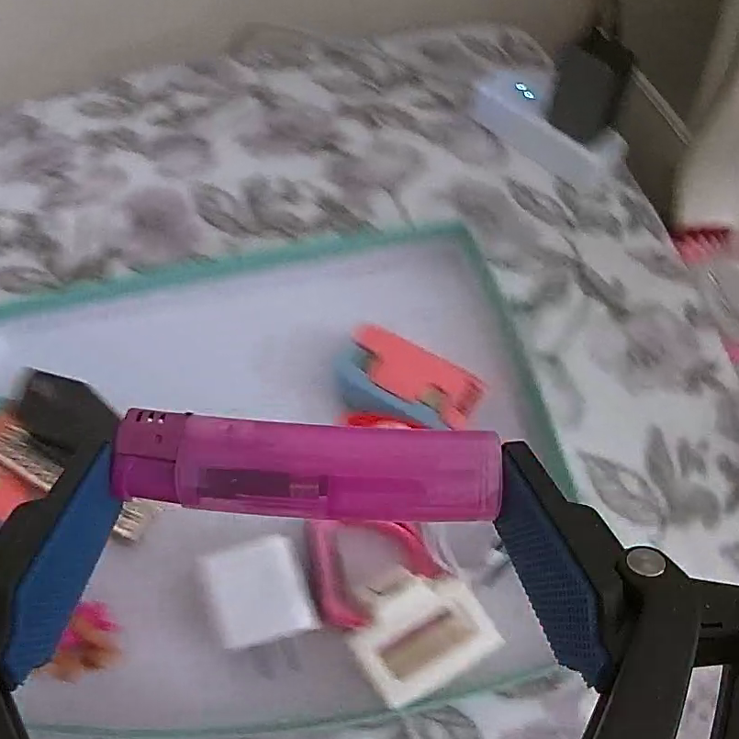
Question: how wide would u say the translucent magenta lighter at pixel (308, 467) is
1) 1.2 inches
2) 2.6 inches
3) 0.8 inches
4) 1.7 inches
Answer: 3) 0.8 inches

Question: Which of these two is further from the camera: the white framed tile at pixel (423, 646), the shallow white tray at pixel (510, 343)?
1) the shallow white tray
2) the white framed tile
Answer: 1) the shallow white tray

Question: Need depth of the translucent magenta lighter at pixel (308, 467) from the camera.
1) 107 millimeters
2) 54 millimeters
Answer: 1) 107 millimeters

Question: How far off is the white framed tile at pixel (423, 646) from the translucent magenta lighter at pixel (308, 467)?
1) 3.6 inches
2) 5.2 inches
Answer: 2) 5.2 inches

